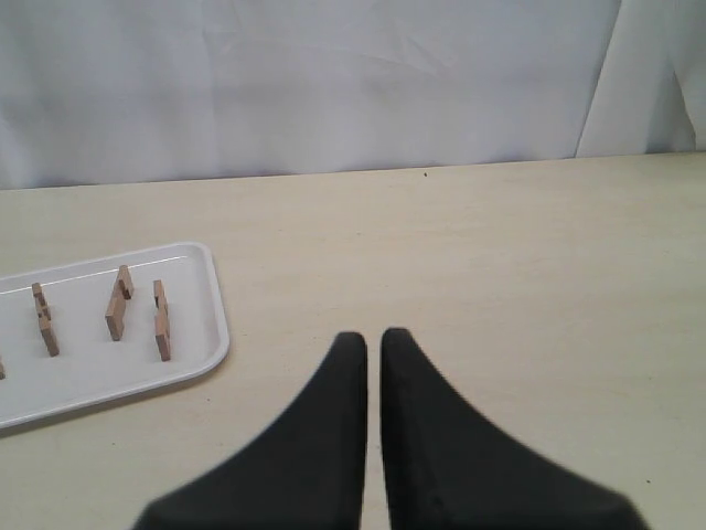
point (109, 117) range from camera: 67.9 cm
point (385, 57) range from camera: 66.4 cm
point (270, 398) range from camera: 38.3 cm
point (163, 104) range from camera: 67.6 cm
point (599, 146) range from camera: 74.7 cm
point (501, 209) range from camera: 62.6 cm
